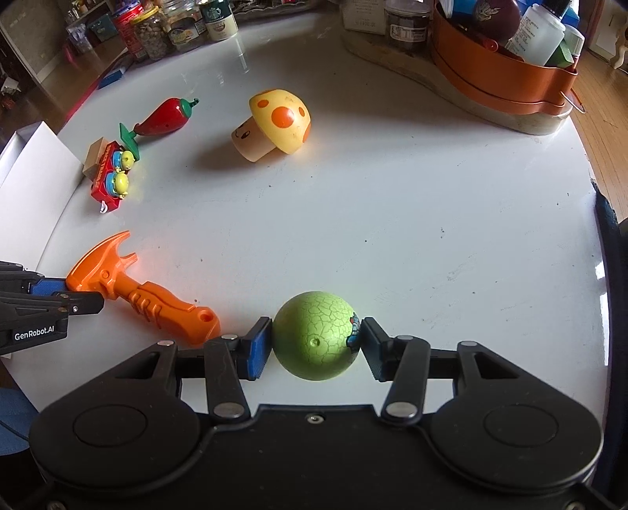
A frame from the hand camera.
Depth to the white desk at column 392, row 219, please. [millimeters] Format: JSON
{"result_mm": 235}
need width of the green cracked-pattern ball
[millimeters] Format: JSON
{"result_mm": 33}
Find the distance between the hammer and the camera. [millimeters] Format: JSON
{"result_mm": 194}
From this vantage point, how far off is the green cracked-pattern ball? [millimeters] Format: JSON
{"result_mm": 114}
